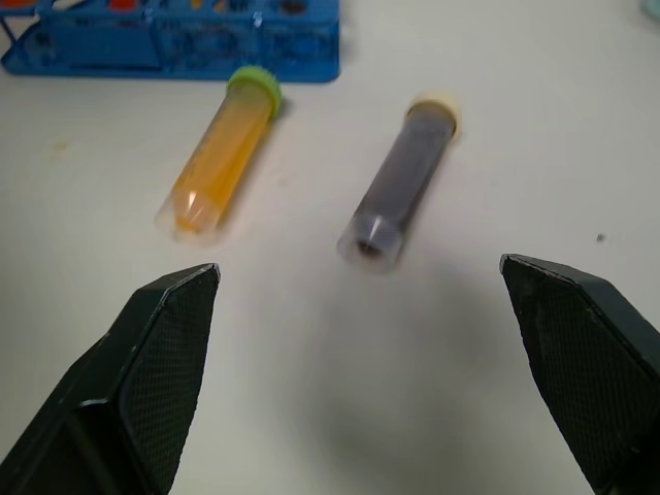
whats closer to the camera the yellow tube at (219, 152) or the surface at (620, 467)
surface at (620, 467)

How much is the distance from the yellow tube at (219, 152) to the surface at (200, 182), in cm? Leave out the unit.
2.2

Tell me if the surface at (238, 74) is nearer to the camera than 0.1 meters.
No.

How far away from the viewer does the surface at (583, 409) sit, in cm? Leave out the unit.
7.0

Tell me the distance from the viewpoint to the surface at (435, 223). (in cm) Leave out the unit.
22.7

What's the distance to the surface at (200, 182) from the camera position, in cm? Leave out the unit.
21.1

